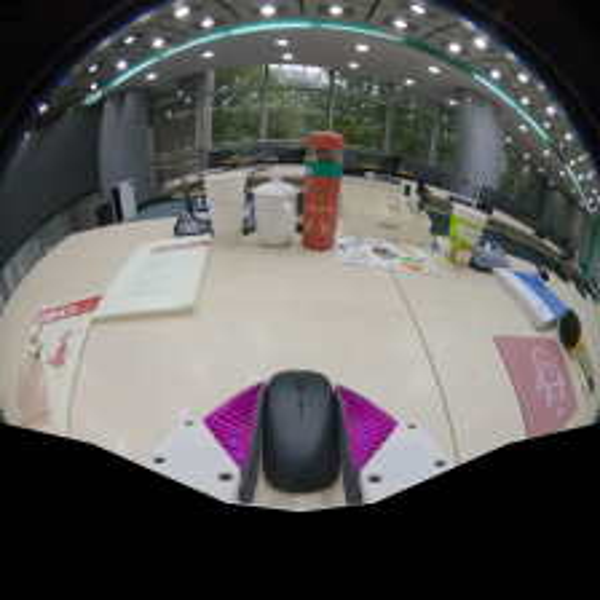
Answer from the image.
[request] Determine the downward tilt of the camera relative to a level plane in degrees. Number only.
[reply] 37
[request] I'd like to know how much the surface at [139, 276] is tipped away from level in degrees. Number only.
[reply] 0
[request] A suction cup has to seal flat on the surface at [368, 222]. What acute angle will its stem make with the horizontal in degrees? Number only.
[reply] 7
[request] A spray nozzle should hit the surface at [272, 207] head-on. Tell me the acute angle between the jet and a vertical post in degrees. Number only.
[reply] 88
